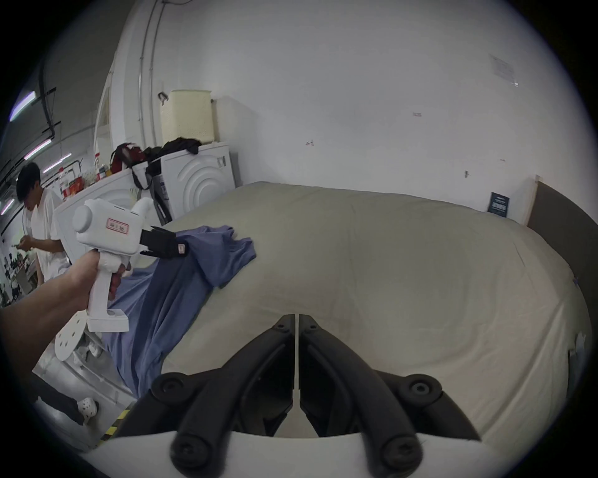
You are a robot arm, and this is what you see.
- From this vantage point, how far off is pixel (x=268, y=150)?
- Maybe 45.2 in.
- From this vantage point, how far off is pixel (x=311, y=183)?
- Maybe 44.6 in.
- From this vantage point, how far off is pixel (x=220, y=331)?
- Maybe 10.4 in.
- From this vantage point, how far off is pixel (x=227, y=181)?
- Maybe 46.9 in.
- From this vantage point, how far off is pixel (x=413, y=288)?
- Maybe 12.2 in.
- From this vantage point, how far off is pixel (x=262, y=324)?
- Maybe 11.0 in.
